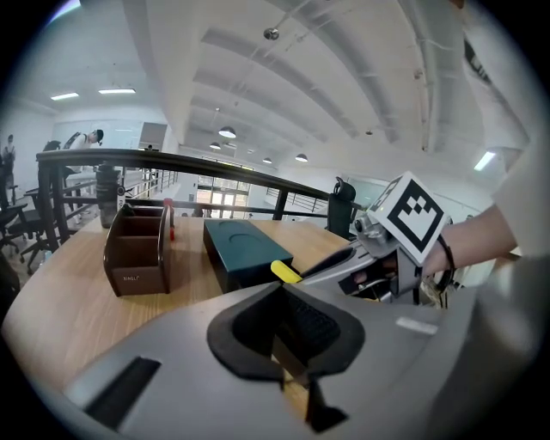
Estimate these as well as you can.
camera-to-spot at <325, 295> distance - 3.1 inches
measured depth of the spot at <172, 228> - 13.3 inches
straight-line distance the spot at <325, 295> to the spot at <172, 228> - 17.2 inches
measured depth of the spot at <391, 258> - 4.2 inches
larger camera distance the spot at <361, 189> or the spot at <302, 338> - the spot at <361, 189>
